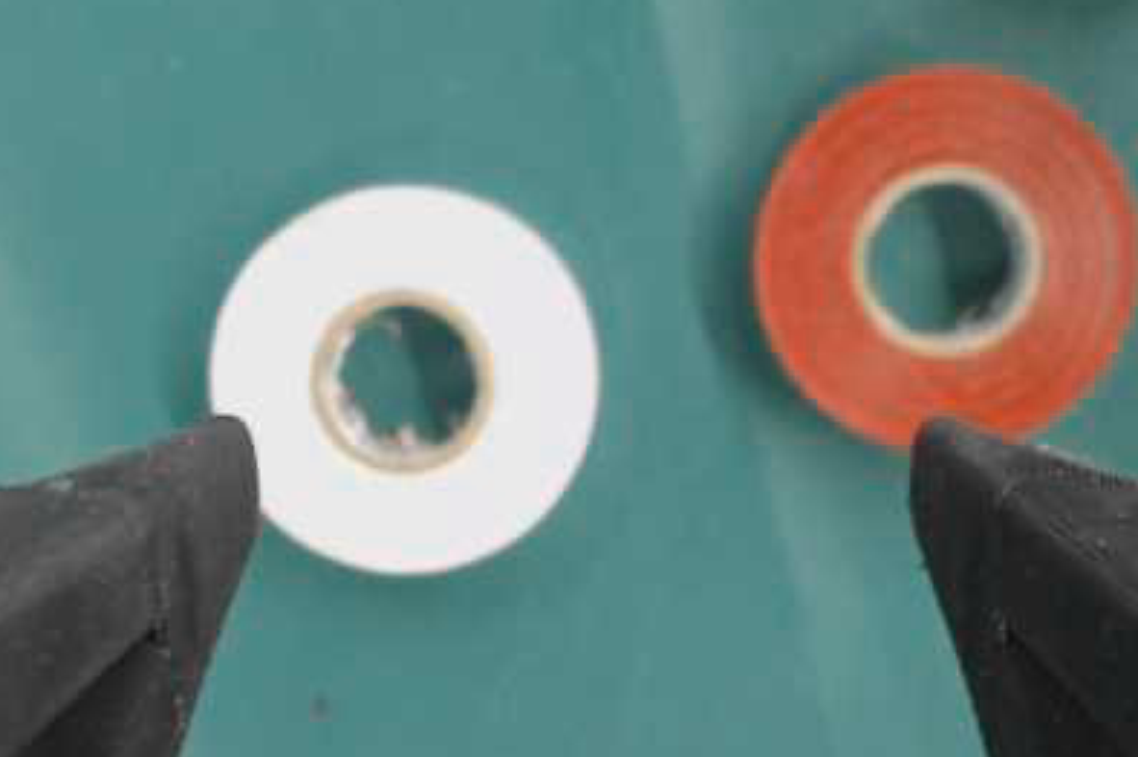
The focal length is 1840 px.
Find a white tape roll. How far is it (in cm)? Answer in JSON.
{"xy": [371, 501], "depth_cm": 37.1}
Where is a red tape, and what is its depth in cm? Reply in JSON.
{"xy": [986, 131], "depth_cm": 35.8}
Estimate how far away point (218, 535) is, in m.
0.154
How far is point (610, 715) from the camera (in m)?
0.392
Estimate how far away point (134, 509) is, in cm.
13.3
